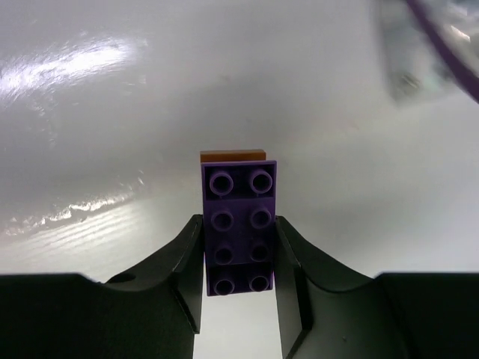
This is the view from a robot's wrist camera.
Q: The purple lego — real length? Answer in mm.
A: 59
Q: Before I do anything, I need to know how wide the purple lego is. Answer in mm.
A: 30
